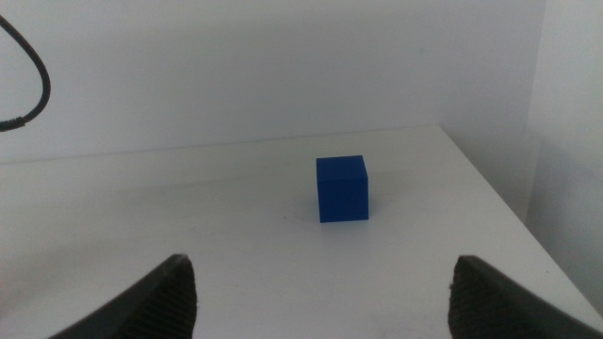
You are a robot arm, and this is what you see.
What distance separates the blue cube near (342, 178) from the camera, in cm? ~42.6 cm
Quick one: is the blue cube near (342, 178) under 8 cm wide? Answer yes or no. yes
